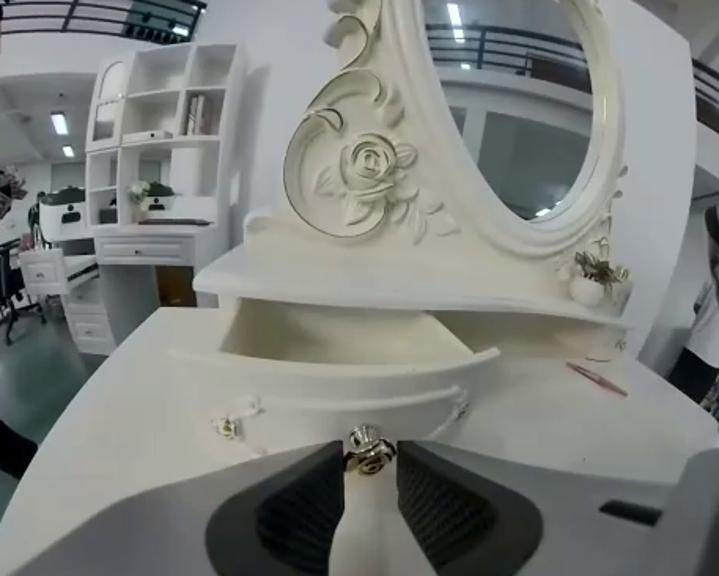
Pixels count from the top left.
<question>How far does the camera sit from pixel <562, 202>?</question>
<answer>Looks like 37.3 centimeters.</answer>
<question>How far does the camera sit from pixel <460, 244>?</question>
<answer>Looks like 30.9 centimeters.</answer>
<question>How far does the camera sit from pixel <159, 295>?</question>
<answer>Looks like 120.9 centimeters.</answer>
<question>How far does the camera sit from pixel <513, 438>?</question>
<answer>Looks like 15.3 centimeters.</answer>
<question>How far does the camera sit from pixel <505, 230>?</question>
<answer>Looks like 30.9 centimeters.</answer>
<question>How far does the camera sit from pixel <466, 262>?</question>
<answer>Looks like 31.6 centimeters.</answer>
